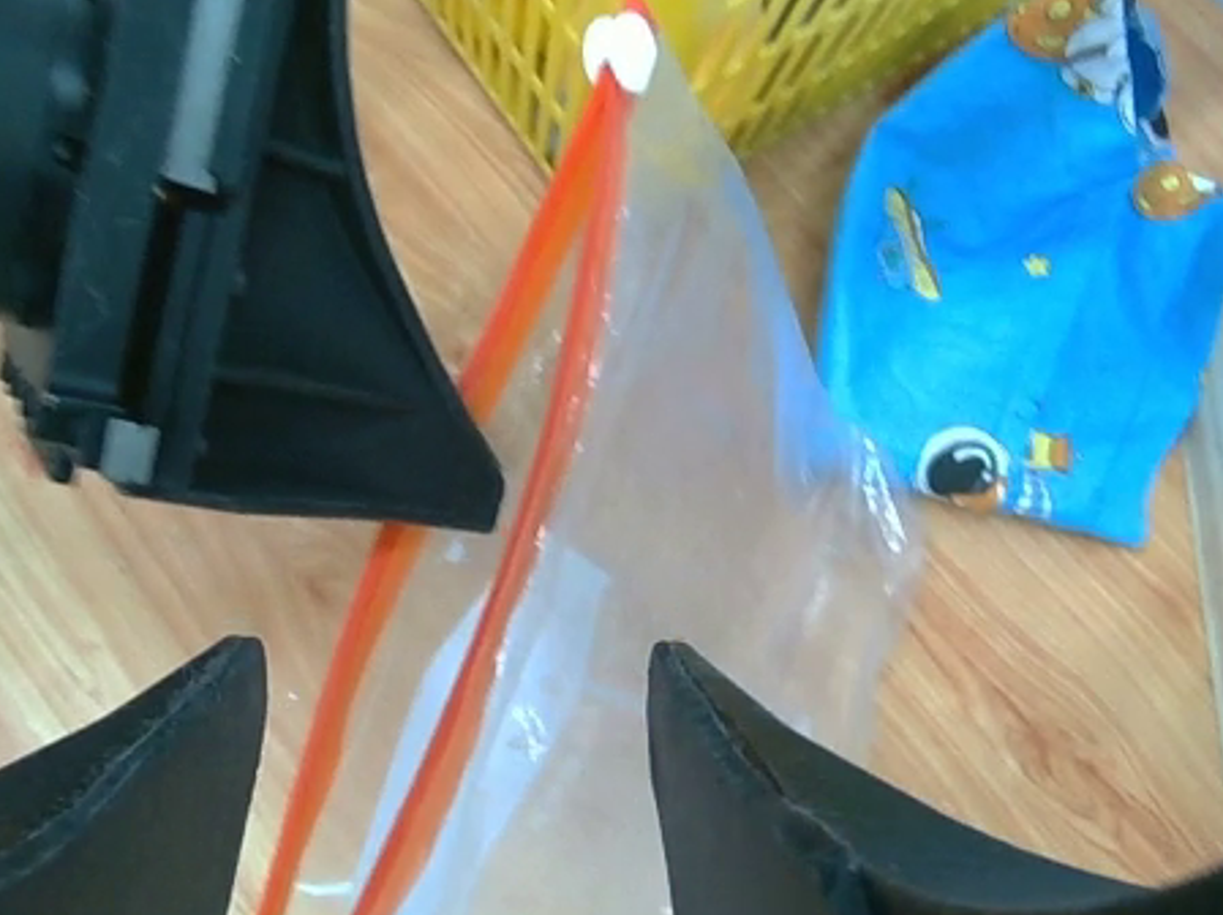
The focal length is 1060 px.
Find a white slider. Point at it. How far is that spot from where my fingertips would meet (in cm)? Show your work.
Where the fingertips would meet: pixel (452, 669), depth ≈ 14.9 cm
White slider: pixel (619, 53), depth ≈ 22.9 cm
Ahead = object depth - fingertip depth = 22.9 - 14.9 = 8.0 cm
Right of the fingertips ≈ 3.3 cm
Down from the fingertips ≈ -12.3 cm
Total distance = √(ahead² + right² + down²) = √(8.0² + 3.3² + (-12.3)²) = 15.0 cm
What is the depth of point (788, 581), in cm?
40.8
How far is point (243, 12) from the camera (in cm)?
15.5
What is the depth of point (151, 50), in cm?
14.9
